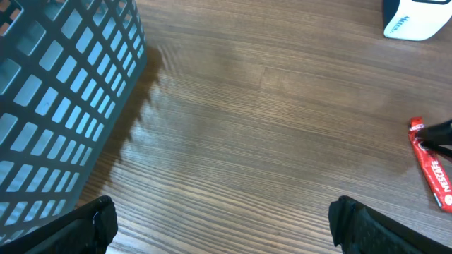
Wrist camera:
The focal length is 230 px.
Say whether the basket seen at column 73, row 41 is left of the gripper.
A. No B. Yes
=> B
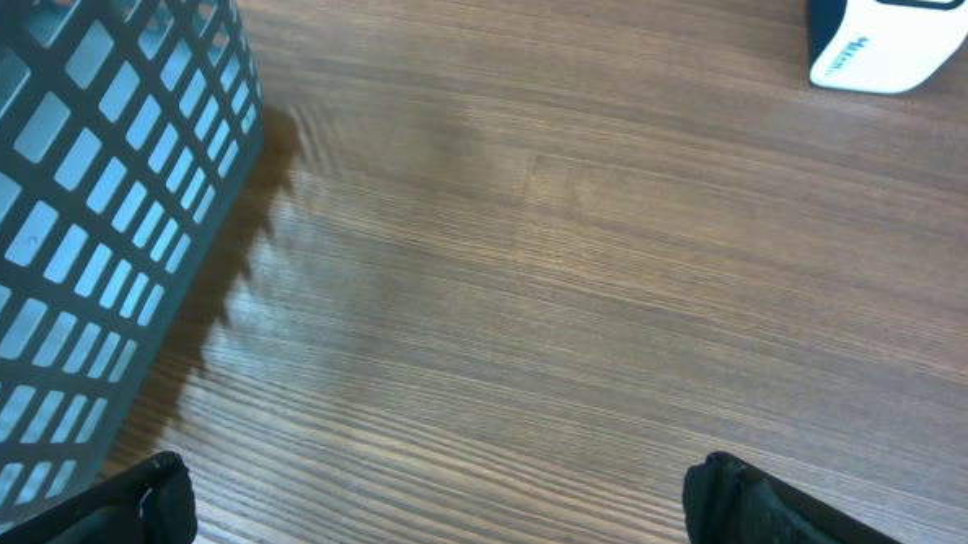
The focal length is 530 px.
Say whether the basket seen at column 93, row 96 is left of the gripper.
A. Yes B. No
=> A
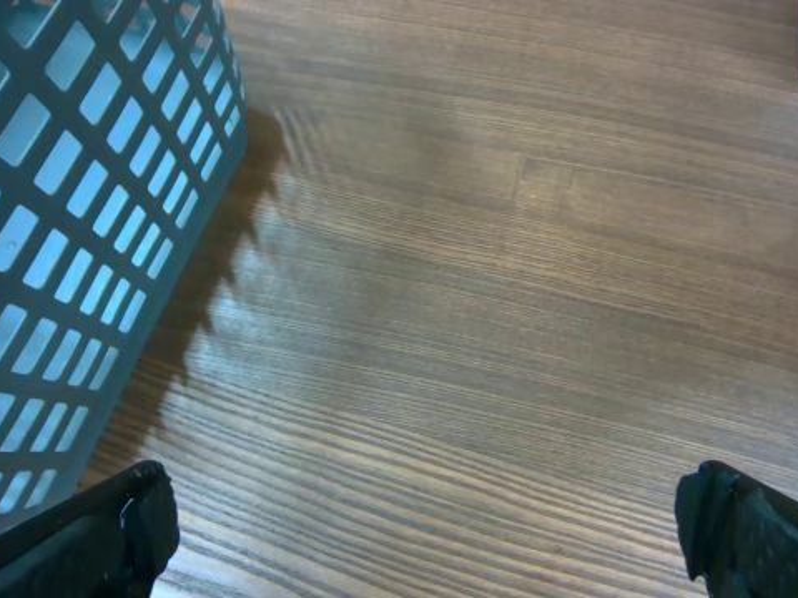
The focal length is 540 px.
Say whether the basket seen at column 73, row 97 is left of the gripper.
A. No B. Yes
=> B
